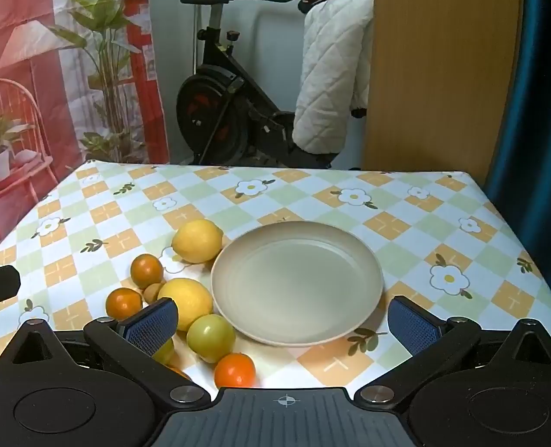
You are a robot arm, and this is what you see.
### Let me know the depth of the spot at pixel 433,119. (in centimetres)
Roughly 60.6 cm from the viewpoint.

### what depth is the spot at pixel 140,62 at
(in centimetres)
About 103.7 cm from the camera.

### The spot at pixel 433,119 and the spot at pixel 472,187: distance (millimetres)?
The distance is about 170 mm.

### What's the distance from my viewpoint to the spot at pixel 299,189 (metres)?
It's 0.557 m away.

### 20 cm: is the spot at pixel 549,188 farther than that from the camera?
Yes.

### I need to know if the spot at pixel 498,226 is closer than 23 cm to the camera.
No.

